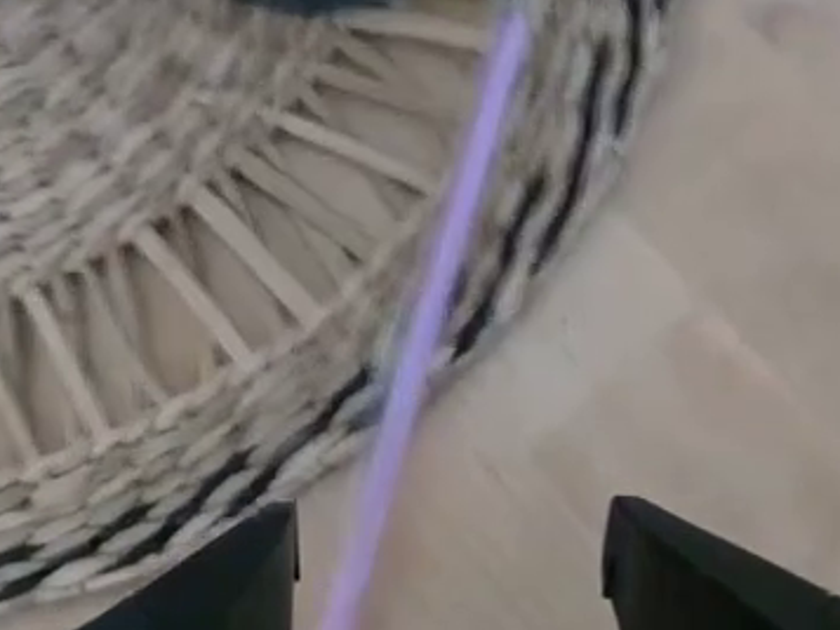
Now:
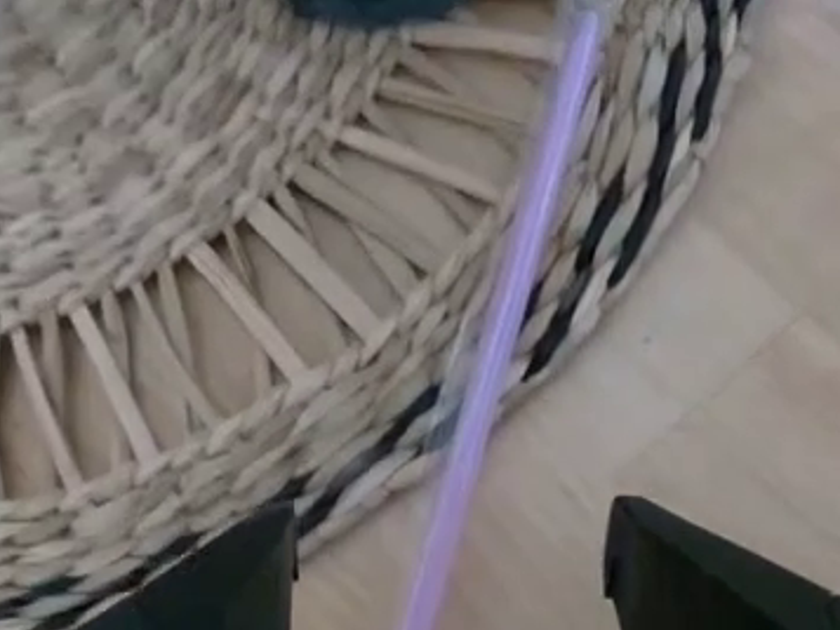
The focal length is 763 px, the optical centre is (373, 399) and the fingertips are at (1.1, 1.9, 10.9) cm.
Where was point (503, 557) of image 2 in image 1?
[430, 527]
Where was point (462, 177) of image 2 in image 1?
[395, 165]
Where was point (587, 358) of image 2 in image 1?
[509, 342]
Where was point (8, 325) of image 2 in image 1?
out of view
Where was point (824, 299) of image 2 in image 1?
[723, 287]
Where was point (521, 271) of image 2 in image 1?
[447, 262]
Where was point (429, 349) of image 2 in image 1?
[363, 333]
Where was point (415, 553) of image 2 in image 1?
[348, 524]
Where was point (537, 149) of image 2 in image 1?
[466, 140]
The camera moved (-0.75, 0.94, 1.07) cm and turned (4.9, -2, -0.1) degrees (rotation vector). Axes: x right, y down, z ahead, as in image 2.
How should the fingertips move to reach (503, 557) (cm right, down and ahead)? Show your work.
In image 1: (430, 527)
Lens distortion: small
Corrected for the turn = (430, 527) rotated by (-4.9, 2, 0.1) degrees = (458, 596)
Disparity in x = 458 - 503 = -45 px
Pixels from centre = 458 - 373 = 85 px
Depth = (focal length * move right - pixels from centre * move ahead) / disparity = (763 * (-0.75) - 85 * 1.07) / (-45) = (-572.25 - 90.95) / (-45) = -663.2 / (-45) = 14.7 cm
Right of the camera = (x - centre x) * depth / focal length = (503 - 373) * 14.7 / 763 = 2.5 cm
Down from the camera = (y - centre y) * depth / focal length = (557 - 399) * 14.7 / 763 = 3.0 cm
From the fingertips = (right, down, depth) - fingertips = (2.5, 3.0, 14.7) - (1.1, 1.9, 10.9) = (1.4, 1.1, 3.8) cm
Would the fingertips close on that exact spot? no
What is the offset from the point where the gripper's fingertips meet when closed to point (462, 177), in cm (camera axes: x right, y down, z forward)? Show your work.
In image 1: (395, 165)
Lens distortion: small
Corrected for the turn = (395, 165) rotated by (-4.9, 2, 0.1) degrees = (421, 234)
Disparity in y = 234 - 177 = 57 px
Pixels from centre = 234 - 399 = -165 px
Depth = (focal length * move down - pixels from centre * move ahead) / disparity = (763 * 0.94 - (-165) * 1.07) / 57 = (717.22 - (-176.55)) / 57 = 893.77 / 57 = 15.7 cm
Right of the camera = (x - centre x) * depth / focal length = (462 - 373) * 15.7 / 763 = 1.8 cm
Down from the camera = (y - centre y) * depth / focal length = (177 - 399) * 15.7 / 763 = -4.6 cm
From the fingertips = (right, down, depth) - fingertips = (1.8, -4.6, 15.7) - (1.1, 1.9, 10.9) = (0.7, -6.5, 4.8) cm
Would the fingertips close on that exact spot? no
